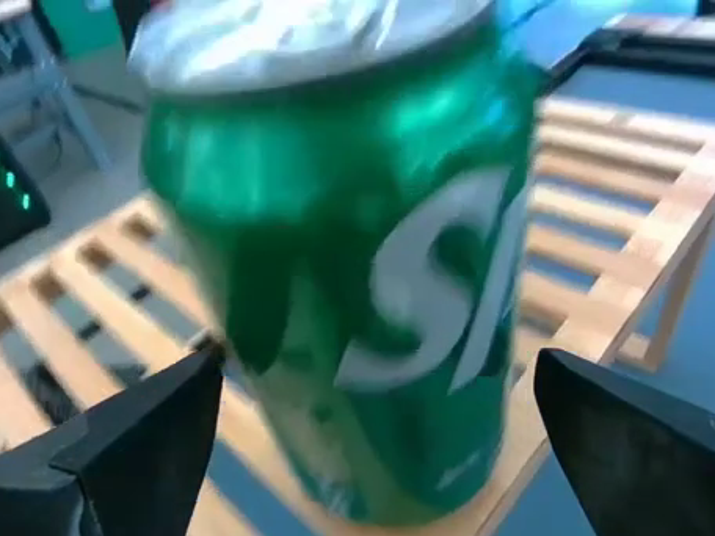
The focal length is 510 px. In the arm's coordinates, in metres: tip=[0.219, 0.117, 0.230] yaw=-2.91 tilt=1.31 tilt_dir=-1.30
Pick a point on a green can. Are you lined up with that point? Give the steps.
Green can: pixel (337, 148)
Where the gripper would land if lowered straight down: (377, 375)
Offset right in the image: about 0.000 m
Offset up in the image: about -0.012 m (as if seen from straight overhead; perspective puts the point's pixel above the landing spot)
Image right, in the arm's axes = (cos(yaw), sin(yaw)) = (cos(-2.91), sin(-2.91)) = (-0.973, -0.230)
Image up, in the arm's axes = (-sin(yaw), cos(yaw)) = (0.230, -0.973)
Move = offset right * image right + offset up * image up = 0.000 * (-0.973, -0.230) + (-0.012) * (0.230, -0.973) = (-0.003, 0.012) m
New position = tip + move = (0.219, 0.117) + (-0.003, 0.012) = (0.216, 0.129) m
Distance to move = sqrt((-0.003)^2 + 0.012^2) = 0.012 m
Lined up (within 0.02 m)? 0.012 < 0.02, so yes
